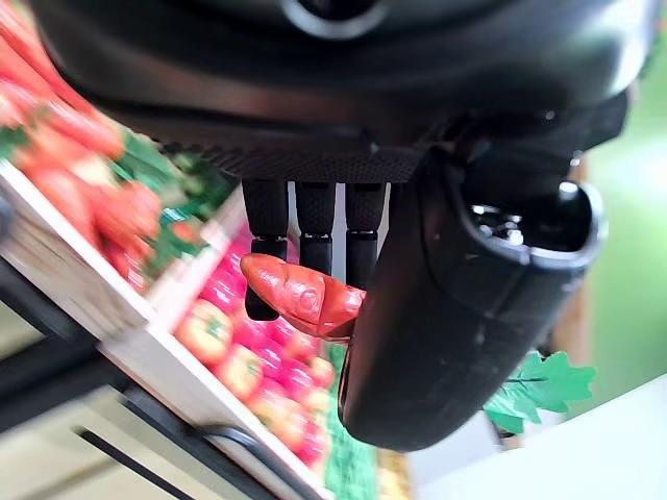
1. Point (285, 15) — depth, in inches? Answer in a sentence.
Point (285, 15) lies at roughly 1.6 inches from the camera.
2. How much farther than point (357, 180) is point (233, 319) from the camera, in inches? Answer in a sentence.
The distance from the camera to point (233, 319) minus the distance to point (357, 180) comes out to 13.1 inches.
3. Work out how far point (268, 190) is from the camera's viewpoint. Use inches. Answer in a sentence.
From the viewpoint of this photo, point (268, 190) is 4.9 inches away.
